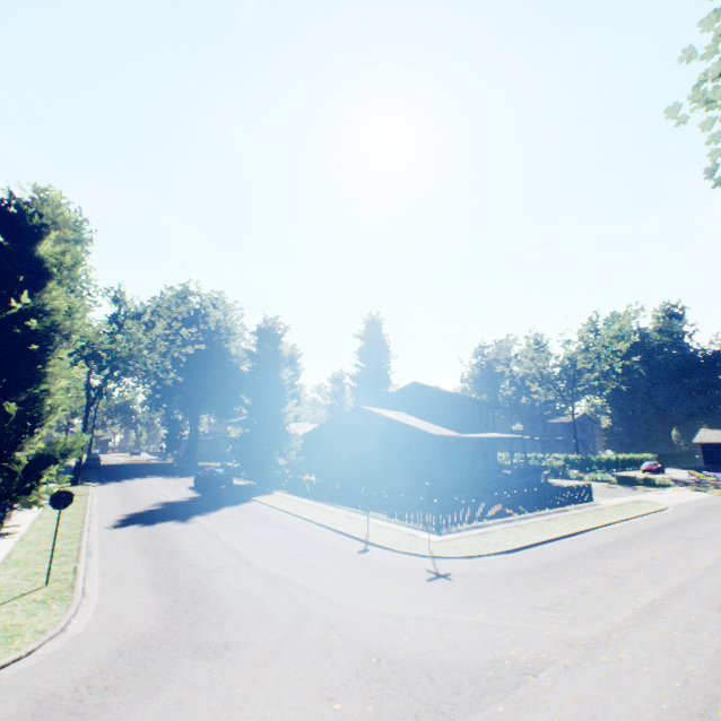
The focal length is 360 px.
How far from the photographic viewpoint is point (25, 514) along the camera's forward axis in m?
18.0

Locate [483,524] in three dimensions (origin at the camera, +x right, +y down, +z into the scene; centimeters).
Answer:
(569, 766, 1675)

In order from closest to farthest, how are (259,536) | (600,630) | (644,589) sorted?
(600,630) < (644,589) < (259,536)

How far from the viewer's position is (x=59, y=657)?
20.7 feet

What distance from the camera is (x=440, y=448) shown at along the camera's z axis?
28.7 m

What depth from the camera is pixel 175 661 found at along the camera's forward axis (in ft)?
20.4

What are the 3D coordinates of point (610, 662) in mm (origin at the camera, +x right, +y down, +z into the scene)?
(4394, 5318, 6329)

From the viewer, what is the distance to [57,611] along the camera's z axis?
25.6 feet

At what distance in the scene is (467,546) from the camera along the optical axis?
1315 centimetres

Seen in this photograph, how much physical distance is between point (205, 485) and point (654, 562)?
93.0 feet

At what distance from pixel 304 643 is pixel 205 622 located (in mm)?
2352

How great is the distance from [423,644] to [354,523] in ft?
33.4

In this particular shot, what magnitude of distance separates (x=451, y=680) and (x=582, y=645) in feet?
9.72

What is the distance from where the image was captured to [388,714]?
5063mm

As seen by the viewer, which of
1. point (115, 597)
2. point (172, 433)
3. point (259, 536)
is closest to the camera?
point (115, 597)

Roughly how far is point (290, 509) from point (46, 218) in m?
19.0

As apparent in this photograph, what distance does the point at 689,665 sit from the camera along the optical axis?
247 inches

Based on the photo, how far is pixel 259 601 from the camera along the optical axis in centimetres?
860

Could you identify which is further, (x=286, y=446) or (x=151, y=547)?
(x=286, y=446)

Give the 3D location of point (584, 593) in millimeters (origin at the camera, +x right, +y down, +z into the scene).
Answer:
(5757, 6006, 9257)

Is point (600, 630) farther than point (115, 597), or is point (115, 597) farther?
point (115, 597)

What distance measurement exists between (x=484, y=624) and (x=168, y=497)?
23.3 meters
